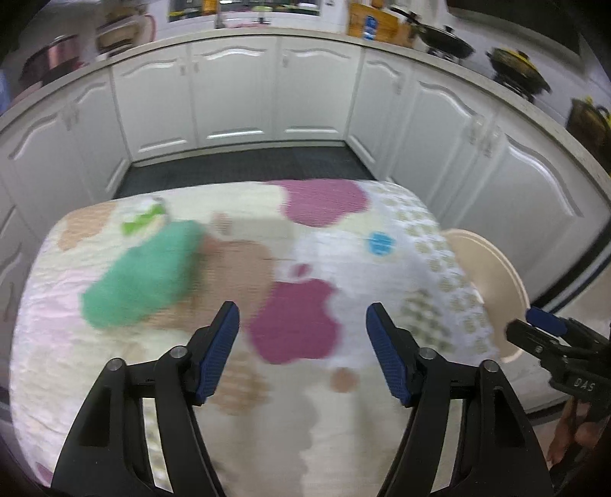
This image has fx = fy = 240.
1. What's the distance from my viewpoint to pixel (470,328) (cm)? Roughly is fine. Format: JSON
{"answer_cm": 19}
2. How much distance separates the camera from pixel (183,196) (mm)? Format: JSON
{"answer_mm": 262}
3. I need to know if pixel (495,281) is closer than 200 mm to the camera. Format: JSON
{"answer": false}
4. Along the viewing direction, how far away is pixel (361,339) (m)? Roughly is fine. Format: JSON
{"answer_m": 0.18}
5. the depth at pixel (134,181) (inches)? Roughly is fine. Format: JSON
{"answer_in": 42}
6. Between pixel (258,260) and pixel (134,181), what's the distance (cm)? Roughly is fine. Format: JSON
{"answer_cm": 131}
